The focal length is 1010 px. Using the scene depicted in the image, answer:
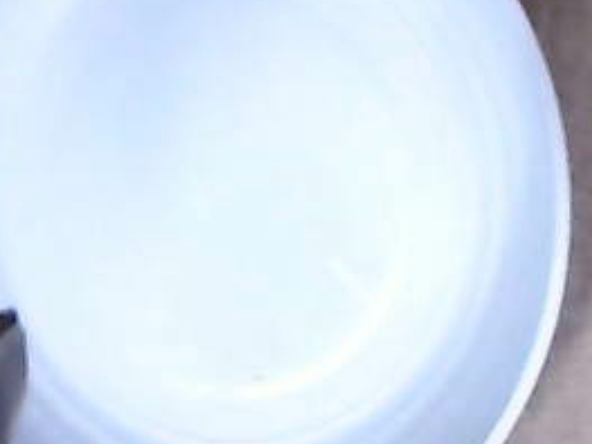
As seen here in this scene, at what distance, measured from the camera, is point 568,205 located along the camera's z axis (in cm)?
22.7

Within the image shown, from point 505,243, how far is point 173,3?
0.115 meters

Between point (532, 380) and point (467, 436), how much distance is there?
0.026 meters

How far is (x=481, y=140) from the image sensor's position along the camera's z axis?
254mm

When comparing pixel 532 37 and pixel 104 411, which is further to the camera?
pixel 104 411

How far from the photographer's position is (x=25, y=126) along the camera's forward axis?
0.308 m

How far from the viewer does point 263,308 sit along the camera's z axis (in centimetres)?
28.2

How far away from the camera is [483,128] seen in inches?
10.01

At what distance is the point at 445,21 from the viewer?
0.840 ft

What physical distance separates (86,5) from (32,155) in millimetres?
47

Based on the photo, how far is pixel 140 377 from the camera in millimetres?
299

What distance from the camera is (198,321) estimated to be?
290mm

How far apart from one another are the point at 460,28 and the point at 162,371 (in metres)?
0.128

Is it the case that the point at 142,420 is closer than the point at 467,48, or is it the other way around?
the point at 467,48

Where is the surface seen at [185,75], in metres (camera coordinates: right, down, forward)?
(-0.031, -0.041, 0.286)

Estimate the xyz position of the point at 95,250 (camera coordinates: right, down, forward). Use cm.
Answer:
(-5.8, 0.8, 30.1)

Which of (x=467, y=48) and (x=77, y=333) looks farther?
(x=77, y=333)

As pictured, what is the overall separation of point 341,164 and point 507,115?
0.047 m

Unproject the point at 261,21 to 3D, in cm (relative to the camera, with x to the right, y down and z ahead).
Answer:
(-1.0, -5.5, 27.6)

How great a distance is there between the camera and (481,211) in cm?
25.6

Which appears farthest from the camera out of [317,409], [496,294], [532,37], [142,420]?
[142,420]

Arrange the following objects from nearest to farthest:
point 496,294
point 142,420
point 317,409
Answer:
point 496,294
point 317,409
point 142,420

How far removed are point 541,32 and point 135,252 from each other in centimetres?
13.0
